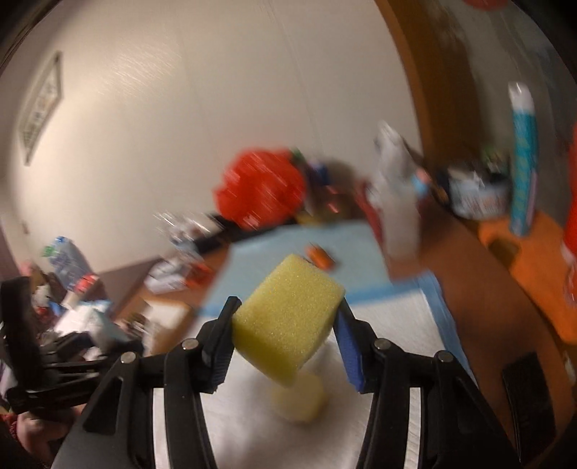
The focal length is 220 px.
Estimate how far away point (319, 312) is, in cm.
10.5
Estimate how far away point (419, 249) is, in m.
0.41
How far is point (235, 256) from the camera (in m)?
0.62
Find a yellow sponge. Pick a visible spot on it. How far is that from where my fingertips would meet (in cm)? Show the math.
Where the fingertips would meet: at (288, 304), depth ~ 12.9 cm
Yellow sponge: at (289, 319), depth ~ 10.2 cm
Forward = object depth - fingertip depth = 10.2 - 12.9 = -2.7 cm
Right of the fingertips ~ 0.0 cm
Down from the fingertips ~ 0.0 cm
Straight-line distance = sqrt(forward**2 + right**2 + down**2) = sqrt((-2.7)**2 + 0.0**2 + 0.0**2) = 2.7 cm
